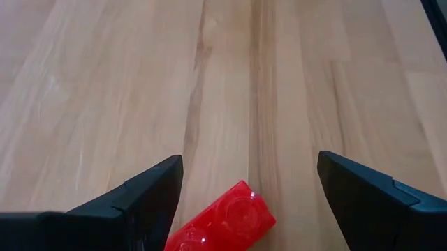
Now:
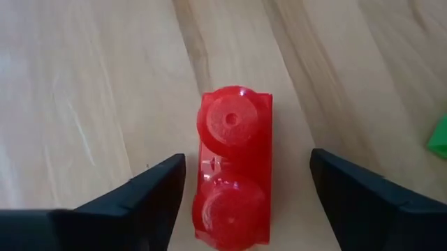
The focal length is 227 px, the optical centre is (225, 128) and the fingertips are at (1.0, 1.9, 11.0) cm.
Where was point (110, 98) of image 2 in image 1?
[114, 146]
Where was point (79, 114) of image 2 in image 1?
[85, 147]
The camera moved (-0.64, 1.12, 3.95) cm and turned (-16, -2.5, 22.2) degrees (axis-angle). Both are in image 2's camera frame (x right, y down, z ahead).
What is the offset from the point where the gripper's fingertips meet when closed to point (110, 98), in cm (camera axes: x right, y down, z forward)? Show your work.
In image 1: (114, 146)
Lens distortion: small
Corrected for the turn = (114, 146) rotated by (16, 2.5, -22.2) degrees = (129, 122)
Shift in y = 122 - 98 = 24 px
Pixels from centre = 122 - 128 = -6 px
Depth = (focal length × move down - pixels from centre × move ahead) / shift = (227 × 1.12 - (-6) × 3.95) / 24 = (254.24 - (-23.7)) / 24 = 277.94 / 24 = 11.6 cm
Right of the camera = (x - centre x) × depth / focal length = (110 - 225) × 11.6 / 227 = -5.9 cm
Down from the camera = (y - centre y) × depth / focal length = (98 - 128) × 11.6 / 227 = -1.5 cm
From the fingertips = (right, down, depth) - fingertips = (-5.9, -1.5, 11.6) - (1.0, 1.9, 11.0) = (-6.9, -3.4, 0.6) cm
Between the fingers? no
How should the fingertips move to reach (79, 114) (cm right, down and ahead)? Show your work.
In image 1: (85, 147)
Lens distortion: small
Corrected for the turn = (85, 147) rotated by (16, 2.5, -22.2) degrees = (105, 133)
Shift in x = 105 - 79 = 26 px
Pixels from centre = 105 - 225 = -120 px
Depth = (focal length × move right - pixels from centre × move ahead) / shift = (227 × (-0.64) - (-120) × 3.95) / 26 = (-145.28 - (-474)) / 26 = 328.72 / 26 = 12.6 cm
Right of the camera = (x - centre x) × depth / focal length = (79 - 225) × 12.6 / 227 = -8.1 cm
Down from the camera = (y - centre y) × depth / focal length = (114 - 128) × 12.6 / 227 = -0.8 cm
From the fingertips = (right, down, depth) - fingertips = (-8.1, -0.8, 12.6) - (1.0, 1.9, 11.0) = (-9.1, -2.7, 1.6) cm
Between the fingers? no
